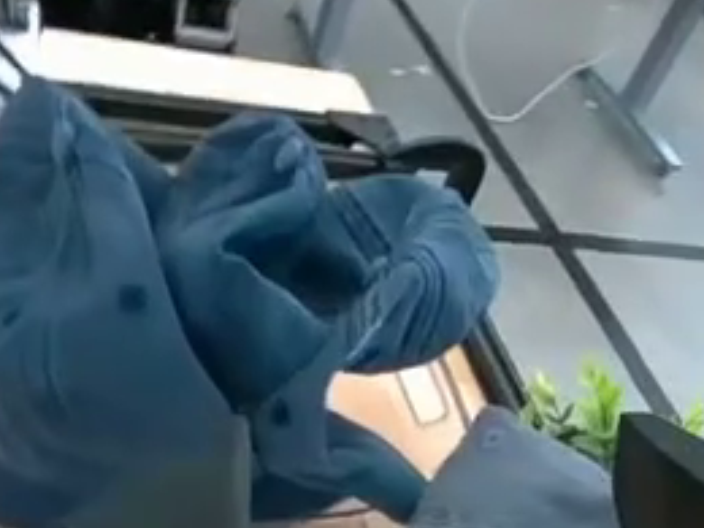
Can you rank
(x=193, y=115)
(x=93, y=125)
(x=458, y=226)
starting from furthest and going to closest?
1. (x=193, y=115)
2. (x=458, y=226)
3. (x=93, y=125)

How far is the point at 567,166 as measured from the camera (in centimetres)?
279.0

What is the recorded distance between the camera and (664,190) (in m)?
2.870

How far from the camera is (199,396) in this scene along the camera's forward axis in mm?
296

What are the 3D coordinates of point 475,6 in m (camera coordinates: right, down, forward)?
(0.493, -1.029, 3.558)

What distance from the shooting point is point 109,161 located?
0.313 m

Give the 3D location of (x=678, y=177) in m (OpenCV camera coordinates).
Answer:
(1.107, -0.292, 2.993)

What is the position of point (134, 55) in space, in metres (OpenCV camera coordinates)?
(-0.188, -0.179, 0.759)

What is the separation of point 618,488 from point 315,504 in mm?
259

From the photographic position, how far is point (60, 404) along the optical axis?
297mm

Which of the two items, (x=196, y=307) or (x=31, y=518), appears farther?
(x=31, y=518)

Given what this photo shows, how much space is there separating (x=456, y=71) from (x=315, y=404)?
9.400ft

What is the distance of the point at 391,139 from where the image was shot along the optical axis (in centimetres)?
75.9

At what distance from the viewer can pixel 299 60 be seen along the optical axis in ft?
8.817

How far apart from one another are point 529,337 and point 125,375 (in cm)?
184.4

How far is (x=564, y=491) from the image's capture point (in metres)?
0.276

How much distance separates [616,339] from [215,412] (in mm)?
1991

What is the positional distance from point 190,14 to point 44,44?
5.322ft

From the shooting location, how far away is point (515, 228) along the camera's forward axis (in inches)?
94.90

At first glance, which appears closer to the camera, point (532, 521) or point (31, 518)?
point (532, 521)

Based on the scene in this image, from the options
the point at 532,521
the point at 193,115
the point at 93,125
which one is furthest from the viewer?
the point at 193,115

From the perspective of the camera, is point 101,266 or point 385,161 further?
point 385,161

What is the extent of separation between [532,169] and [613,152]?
44.4 cm
